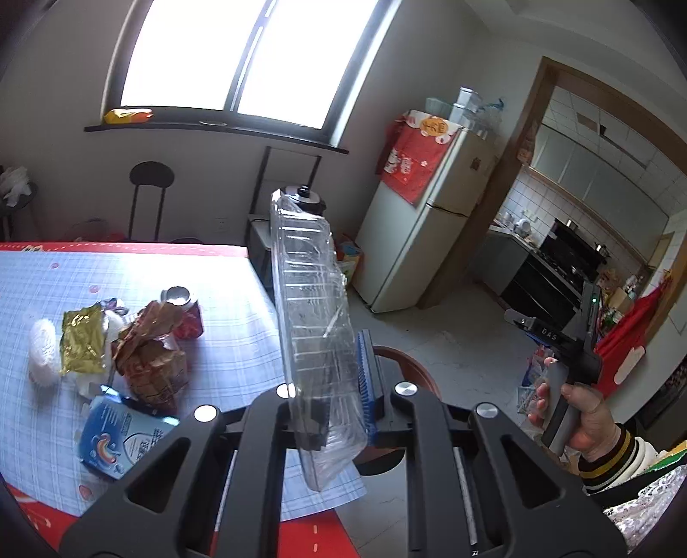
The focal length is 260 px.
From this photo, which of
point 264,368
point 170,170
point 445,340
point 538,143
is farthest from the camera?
point 538,143

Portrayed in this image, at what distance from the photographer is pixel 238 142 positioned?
1209 millimetres

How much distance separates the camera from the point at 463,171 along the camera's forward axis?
1.347 meters

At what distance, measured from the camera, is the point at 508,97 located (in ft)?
4.207

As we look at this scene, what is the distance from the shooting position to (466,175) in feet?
4.510

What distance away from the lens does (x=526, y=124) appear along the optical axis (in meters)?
1.268

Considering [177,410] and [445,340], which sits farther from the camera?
[445,340]

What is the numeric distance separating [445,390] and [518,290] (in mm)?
1914

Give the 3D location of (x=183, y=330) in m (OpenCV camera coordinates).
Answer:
(-0.287, 0.098, 0.402)

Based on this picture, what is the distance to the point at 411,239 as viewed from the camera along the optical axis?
60.49 inches

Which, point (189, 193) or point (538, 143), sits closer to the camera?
point (189, 193)

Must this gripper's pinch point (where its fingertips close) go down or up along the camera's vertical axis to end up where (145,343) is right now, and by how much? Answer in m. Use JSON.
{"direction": "down", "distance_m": 0.062}

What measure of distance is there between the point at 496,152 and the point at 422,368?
5.088 ft

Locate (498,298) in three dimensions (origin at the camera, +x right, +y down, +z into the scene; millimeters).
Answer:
(1887, 289, 2858)

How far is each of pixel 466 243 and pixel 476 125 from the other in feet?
2.883

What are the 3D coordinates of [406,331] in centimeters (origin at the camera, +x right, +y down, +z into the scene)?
(44.8, 40.4, 184.5)

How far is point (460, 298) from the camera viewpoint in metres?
2.574

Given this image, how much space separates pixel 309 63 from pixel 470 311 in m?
2.511

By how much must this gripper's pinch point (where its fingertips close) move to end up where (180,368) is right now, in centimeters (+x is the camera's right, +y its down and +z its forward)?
(-24.6, 10.5, 19.3)

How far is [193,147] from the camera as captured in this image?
108.0 centimetres

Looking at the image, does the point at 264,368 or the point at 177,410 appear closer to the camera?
the point at 177,410

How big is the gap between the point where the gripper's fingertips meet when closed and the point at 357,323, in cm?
162.3

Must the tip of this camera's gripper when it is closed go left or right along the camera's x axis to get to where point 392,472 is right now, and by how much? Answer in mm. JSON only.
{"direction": "right", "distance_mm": 219}

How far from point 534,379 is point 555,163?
249.9 cm

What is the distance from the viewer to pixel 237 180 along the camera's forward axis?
1.349 m

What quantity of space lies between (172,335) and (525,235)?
357.9 centimetres

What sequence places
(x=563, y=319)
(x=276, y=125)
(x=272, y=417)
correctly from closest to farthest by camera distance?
(x=272, y=417) < (x=276, y=125) < (x=563, y=319)
